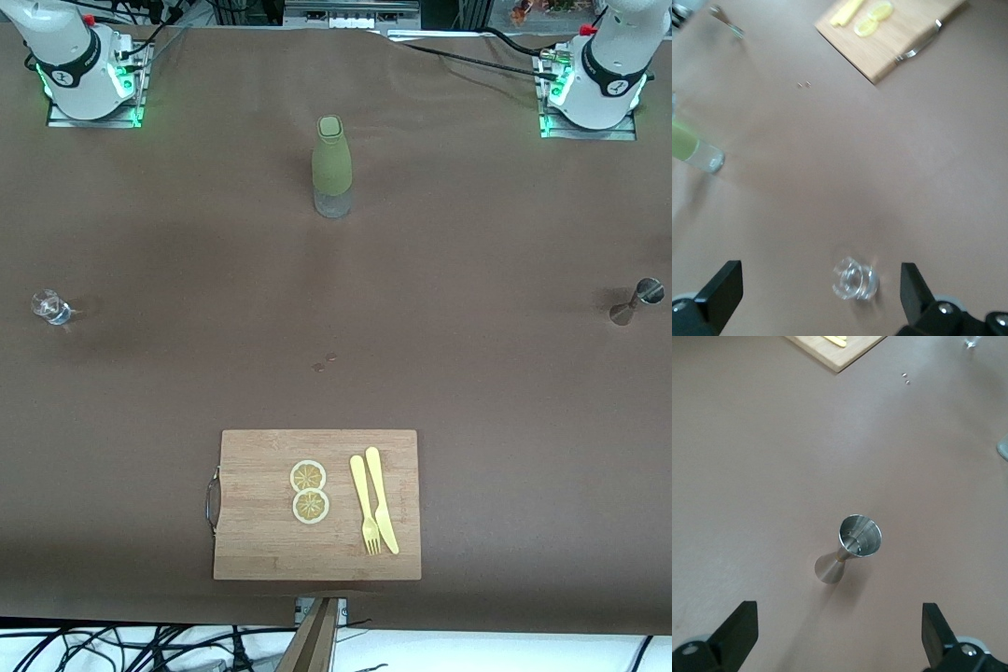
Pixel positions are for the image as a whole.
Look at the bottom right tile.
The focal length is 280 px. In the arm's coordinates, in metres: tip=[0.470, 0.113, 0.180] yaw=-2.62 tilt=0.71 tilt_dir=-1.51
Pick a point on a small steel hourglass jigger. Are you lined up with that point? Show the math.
Small steel hourglass jigger: pixel (850, 555)
Going straight down, the gripper lands at: (792, 637)
Gap right in the picture ≈ 0.037 m
Gap up in the picture ≈ 0.070 m
Picture right, in the arm's axes = (cos(yaw), sin(yaw)) = (cos(-2.62), sin(-2.62)) = (-0.867, -0.498)
Picture up, in the arm's axes = (-sin(yaw), cos(yaw)) = (0.498, -0.867)
Move = gap right · picture right + gap up · picture up = 0.037 · (-0.867, -0.498) + 0.070 · (0.498, -0.867) = (0.003, -0.079) m
Target = tip + move = (0.470, 0.113) + (0.003, -0.079) = (0.473, 0.034) m
Distance to move = √(0.003² + (-0.079)²) = 0.079 m
Lined up (within 0.02 m)? 0.079 ≥ 0.02, so no
